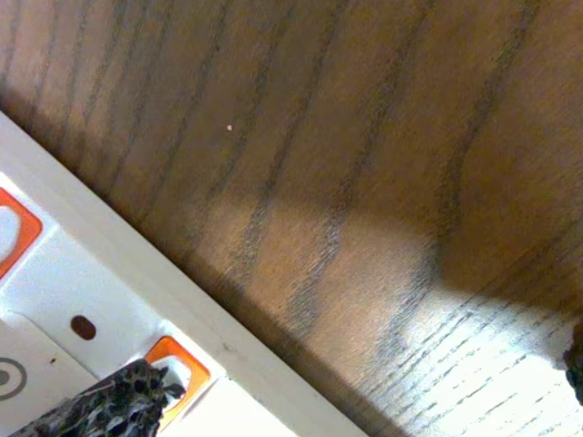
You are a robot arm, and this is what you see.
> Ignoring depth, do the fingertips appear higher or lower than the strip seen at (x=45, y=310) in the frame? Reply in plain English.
In the frame, the fingertips appear lower than the strip seen at (x=45, y=310).
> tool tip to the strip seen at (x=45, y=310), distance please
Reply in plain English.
Distance is 7.5 cm.
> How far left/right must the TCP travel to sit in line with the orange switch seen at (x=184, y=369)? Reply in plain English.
It's 4.0 cm left.
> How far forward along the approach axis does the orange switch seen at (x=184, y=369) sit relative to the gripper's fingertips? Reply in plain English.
It's 0.6 cm.
